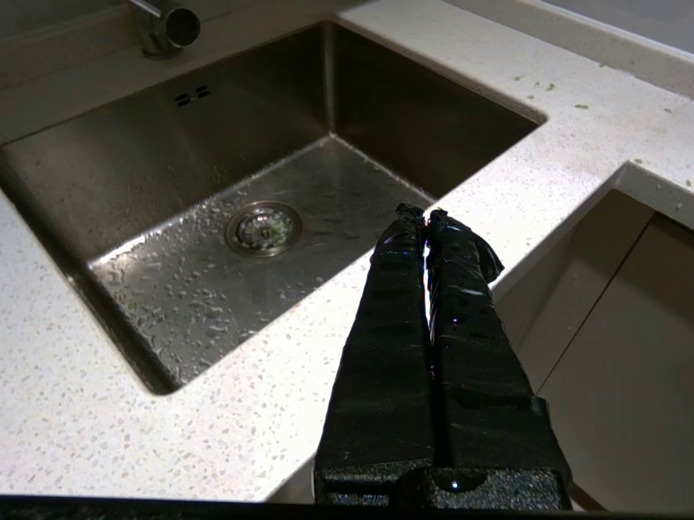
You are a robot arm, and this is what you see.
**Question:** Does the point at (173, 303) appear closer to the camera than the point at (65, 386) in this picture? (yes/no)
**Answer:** No.

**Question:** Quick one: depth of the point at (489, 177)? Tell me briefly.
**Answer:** Its depth is about 0.473 metres.

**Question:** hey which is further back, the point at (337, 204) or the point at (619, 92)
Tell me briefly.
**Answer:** The point at (337, 204) is more distant.

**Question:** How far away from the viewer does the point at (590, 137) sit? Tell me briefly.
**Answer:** I'd say 0.512 metres.

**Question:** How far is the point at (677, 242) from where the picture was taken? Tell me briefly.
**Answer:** Around 0.501 metres.

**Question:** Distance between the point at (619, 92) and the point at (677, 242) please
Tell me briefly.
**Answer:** Somewhere around 0.202 metres.

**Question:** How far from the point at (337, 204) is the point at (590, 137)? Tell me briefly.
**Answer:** Estimated: 0.380 metres.

